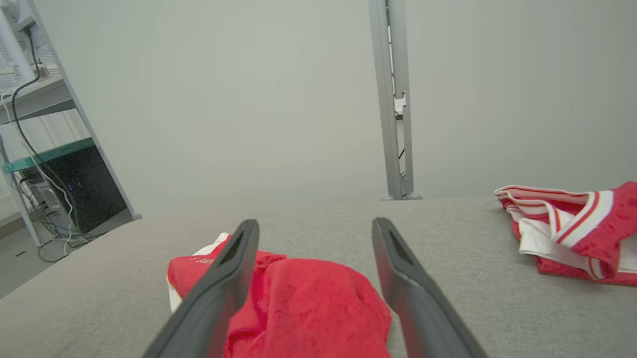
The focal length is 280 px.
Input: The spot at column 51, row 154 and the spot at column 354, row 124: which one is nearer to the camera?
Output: spot at column 354, row 124
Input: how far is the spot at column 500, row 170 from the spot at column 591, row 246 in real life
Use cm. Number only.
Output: 52.7
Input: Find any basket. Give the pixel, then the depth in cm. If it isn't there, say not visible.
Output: not visible
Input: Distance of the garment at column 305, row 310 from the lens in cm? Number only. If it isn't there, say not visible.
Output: 17.9
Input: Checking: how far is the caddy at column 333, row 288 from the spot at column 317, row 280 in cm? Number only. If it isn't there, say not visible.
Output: not visible
